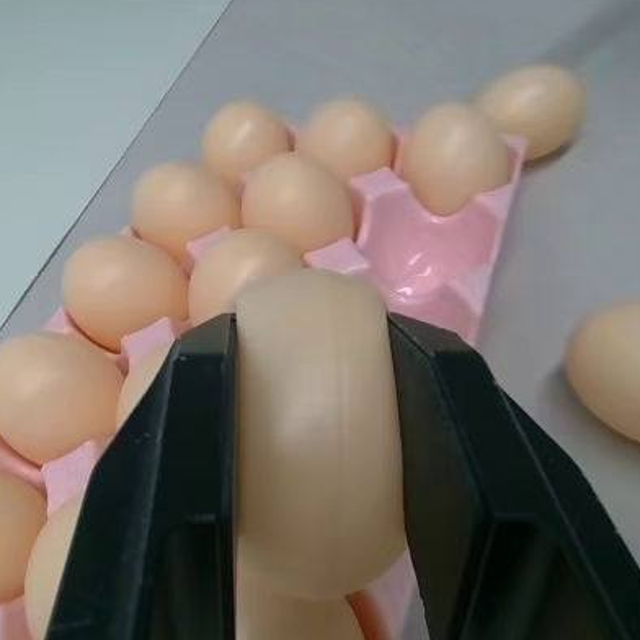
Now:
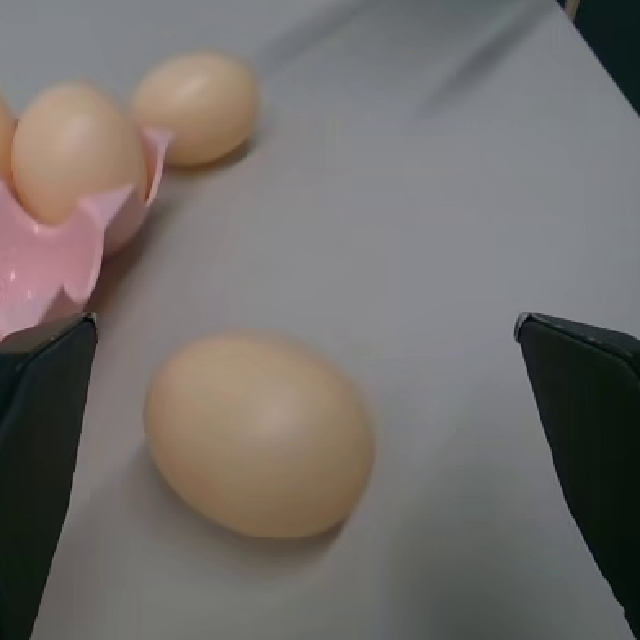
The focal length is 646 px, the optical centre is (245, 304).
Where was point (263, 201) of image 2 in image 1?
[596, 190]
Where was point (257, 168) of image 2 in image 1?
[582, 162]
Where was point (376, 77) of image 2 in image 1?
out of view
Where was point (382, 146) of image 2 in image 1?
out of view
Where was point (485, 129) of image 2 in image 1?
out of view
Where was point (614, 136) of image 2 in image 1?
out of view
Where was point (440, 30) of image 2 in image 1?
out of view
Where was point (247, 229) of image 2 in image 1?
[587, 214]
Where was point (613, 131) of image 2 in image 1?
out of view
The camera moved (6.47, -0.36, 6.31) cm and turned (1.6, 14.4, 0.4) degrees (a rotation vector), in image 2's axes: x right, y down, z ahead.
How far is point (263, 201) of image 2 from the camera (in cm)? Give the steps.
Same point in image 1: (596, 190)
Lens distortion: small
Without the rotation = (596, 190) rotated by (-1.6, -14.4, -0.4) degrees = (406, 217)
Parallax in x = 406 - 263 = 143 px
Pixels from centre = 406 - 245 = 161 px
Depth = (focal length * move right - pixels from centre * move ahead) / parallax = (646 * 6.47 - 161 * 6.31) / 143 = (4179.62 - 1015.91) / 143 = 3163.71 / 143 = 22.1 cm
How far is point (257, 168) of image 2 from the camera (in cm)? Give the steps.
Same point in image 1: (582, 162)
Lens distortion: small
Without the rotation = (582, 162) rotated by (-1.6, -14.4, -0.4) degrees = (394, 191)
Parallax in x = 394 - 257 = 137 px
Pixels from centre = 394 - 245 = 149 px
Depth = (focal length * move right - pixels from centre * move ahead) / parallax = (646 * 6.47 - 149 * 6.31) / 137 = (4179.62 - 940.19) / 137 = 3239.43 / 137 = 23.6 cm
